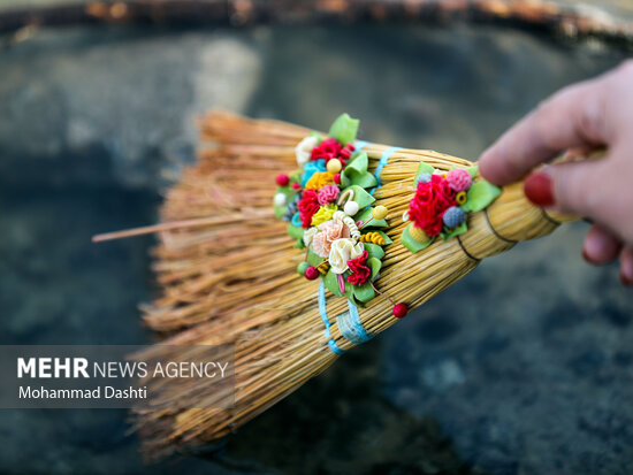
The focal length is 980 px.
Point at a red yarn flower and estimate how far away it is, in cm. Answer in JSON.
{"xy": [432, 205], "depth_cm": 43.8}
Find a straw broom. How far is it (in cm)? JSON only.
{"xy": [262, 281], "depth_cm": 53.8}
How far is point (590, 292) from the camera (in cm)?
60.4
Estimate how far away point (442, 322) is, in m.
0.60
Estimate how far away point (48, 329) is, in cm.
61.5
